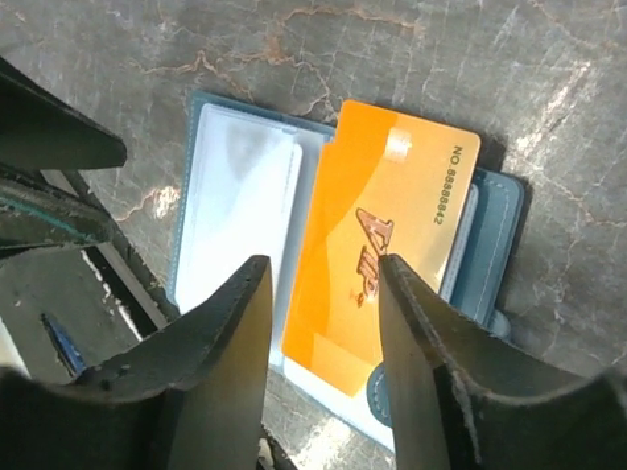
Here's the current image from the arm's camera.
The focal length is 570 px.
Tell me the along-axis distance from the gripper's tips to the orange credit card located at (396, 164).
=> About 4.6 centimetres, forward only.
Say whether the arm needs to shift left or right to align with the orange credit card.
=> The answer is right.
